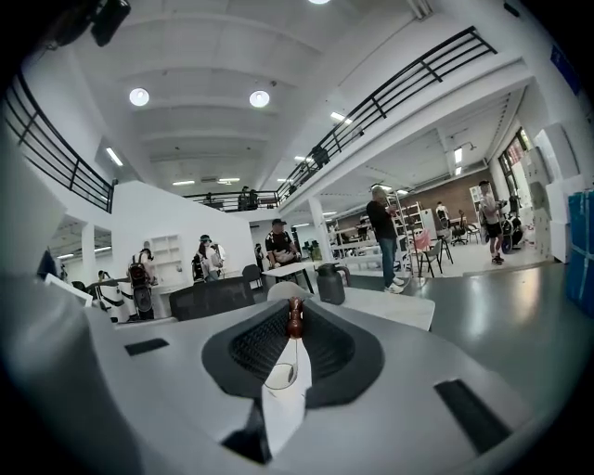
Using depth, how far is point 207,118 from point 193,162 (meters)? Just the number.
2.484
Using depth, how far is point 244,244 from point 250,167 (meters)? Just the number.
5.290
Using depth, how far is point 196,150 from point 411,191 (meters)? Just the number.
9.204
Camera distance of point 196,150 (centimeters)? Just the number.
464.8
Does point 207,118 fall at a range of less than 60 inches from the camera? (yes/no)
No
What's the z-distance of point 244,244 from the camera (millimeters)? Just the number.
3503
